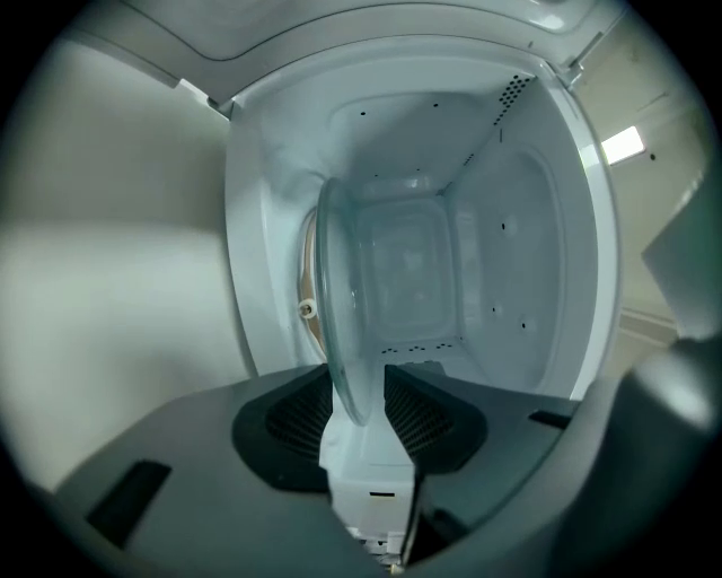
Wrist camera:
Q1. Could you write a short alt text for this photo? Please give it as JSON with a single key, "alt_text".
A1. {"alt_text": "Wrist camera view of a gripper at a round glass plate standing on edge inside an open white microwave"}

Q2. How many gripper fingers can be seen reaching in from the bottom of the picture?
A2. Two

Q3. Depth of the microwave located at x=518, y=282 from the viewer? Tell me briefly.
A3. Measured from the camera, the microwave located at x=518, y=282 is 14.3 cm away.

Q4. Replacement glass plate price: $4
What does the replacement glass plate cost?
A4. $4

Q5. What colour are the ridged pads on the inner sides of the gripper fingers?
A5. Black

